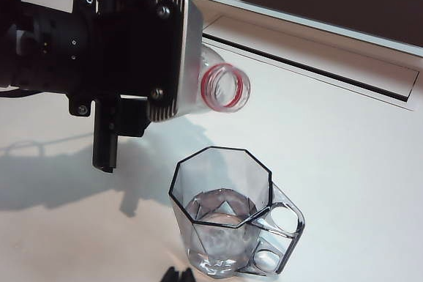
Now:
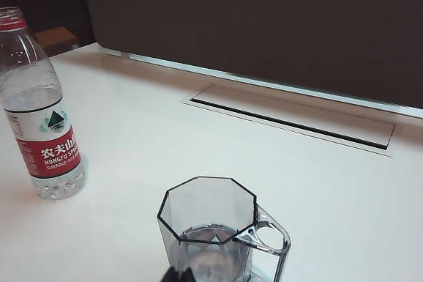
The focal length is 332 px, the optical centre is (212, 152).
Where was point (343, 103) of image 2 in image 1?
[363, 42]
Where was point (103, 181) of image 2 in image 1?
hidden
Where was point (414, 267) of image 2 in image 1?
[421, 234]
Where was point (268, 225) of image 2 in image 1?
[283, 205]
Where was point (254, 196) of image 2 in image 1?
[269, 172]
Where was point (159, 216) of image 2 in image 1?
[171, 193]
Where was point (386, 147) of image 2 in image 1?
[406, 99]
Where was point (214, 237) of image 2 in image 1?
[224, 203]
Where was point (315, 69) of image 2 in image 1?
[338, 2]
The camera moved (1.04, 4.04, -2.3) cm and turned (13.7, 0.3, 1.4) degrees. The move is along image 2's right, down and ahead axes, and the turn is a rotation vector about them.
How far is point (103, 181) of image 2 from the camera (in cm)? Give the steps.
Same point in image 1: hidden, so can't triangulate
Depth ~ 46.0 cm
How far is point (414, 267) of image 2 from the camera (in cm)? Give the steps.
Same point in image 1: (421, 234)
Lens distortion: small
With the camera's turn undone = (421, 234) rotated by (-13.7, -0.3, -1.4) degrees = (441, 319)
Parallax in y = 319 - 267 = 52 px
Pixels from centre = 319 - 152 = 167 px
Depth = (focal length * move down - pixels from centre * move ahead) / parallax = (332 * 4.04 - 167 * (-2.3)) / 52 = (1341.28 - (-384.1)) / 52 = 1725.38 / 52 = 33.2 cm
